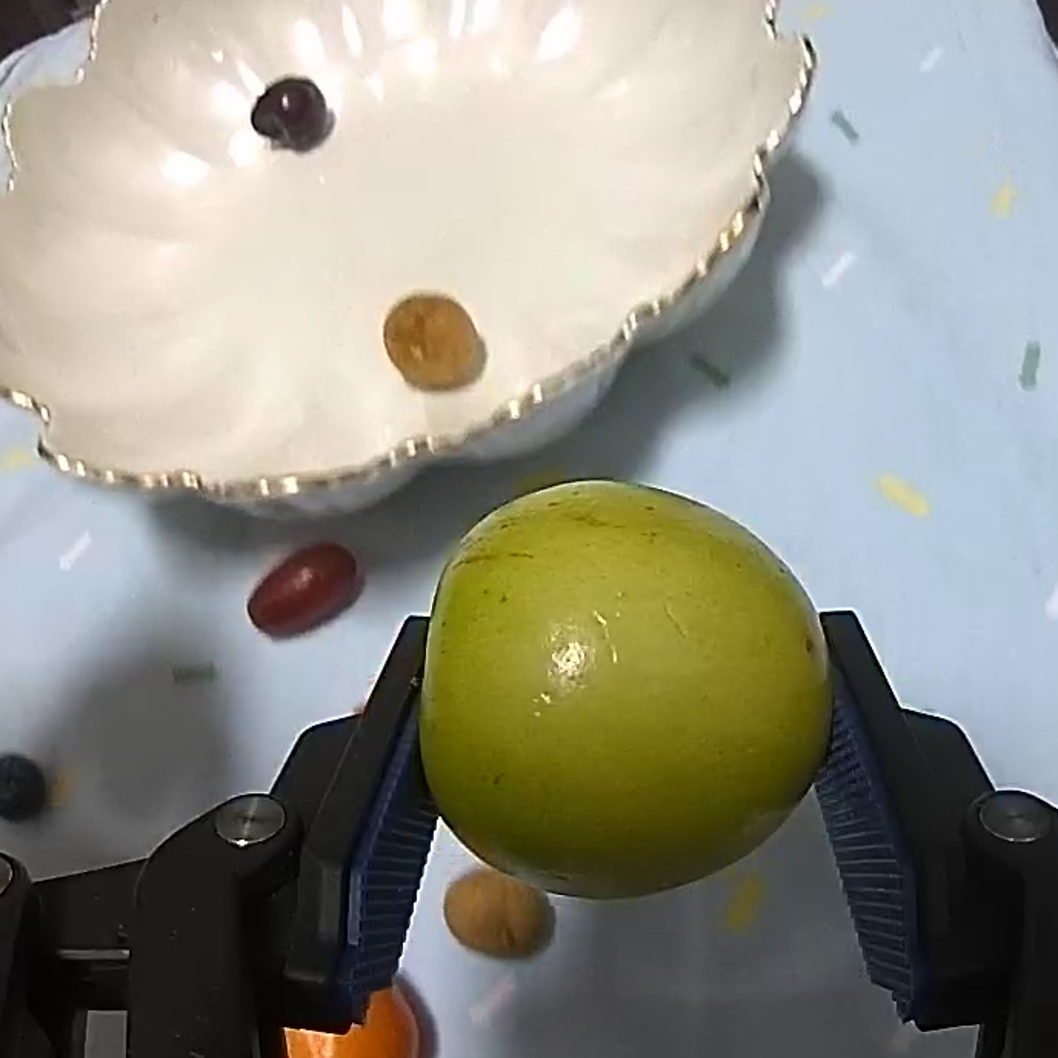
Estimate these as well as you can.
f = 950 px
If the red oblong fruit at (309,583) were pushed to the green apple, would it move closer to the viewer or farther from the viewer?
closer
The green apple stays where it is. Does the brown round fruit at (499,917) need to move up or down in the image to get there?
up
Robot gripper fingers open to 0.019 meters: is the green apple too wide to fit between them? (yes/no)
Yes
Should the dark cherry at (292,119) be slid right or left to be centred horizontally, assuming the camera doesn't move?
right
